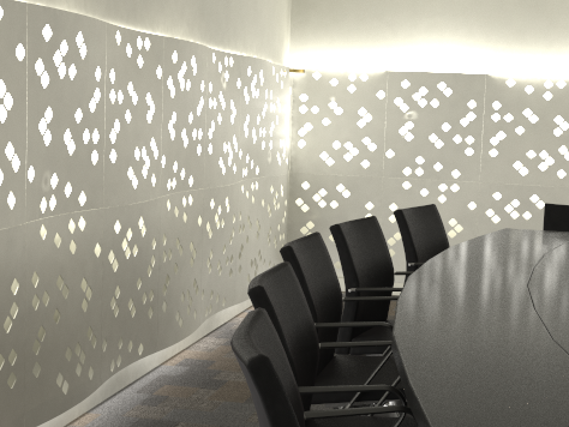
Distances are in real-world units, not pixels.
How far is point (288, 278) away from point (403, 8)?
4.35 m

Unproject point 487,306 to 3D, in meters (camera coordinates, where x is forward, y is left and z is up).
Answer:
(2.66, -0.51, -0.23)

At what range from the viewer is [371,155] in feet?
21.6

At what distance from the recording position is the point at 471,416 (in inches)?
65.0

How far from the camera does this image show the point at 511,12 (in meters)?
6.47

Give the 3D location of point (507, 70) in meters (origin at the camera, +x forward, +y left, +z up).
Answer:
(6.50, -1.37, 0.88)

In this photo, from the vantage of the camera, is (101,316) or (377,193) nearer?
(101,316)

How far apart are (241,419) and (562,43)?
142 inches

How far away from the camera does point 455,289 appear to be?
291 centimetres

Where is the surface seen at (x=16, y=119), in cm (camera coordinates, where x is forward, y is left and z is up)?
(316, 78, 27)

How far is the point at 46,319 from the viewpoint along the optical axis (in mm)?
3421

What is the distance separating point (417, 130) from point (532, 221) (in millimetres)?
894

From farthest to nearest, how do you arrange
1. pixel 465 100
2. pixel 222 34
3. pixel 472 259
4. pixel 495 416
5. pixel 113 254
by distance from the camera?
pixel 465 100, pixel 222 34, pixel 113 254, pixel 472 259, pixel 495 416

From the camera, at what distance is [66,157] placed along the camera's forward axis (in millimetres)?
3529

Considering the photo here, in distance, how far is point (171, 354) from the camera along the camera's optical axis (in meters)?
4.84

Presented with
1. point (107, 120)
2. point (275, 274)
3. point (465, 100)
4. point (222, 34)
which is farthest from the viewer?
point (465, 100)

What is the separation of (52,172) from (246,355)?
6.45 feet

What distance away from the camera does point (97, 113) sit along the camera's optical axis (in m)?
3.74

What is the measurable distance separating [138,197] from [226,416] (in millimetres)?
900

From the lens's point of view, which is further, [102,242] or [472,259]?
[102,242]

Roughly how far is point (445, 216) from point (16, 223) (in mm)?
3799

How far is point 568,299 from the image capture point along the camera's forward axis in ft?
9.25

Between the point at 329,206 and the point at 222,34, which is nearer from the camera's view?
the point at 222,34
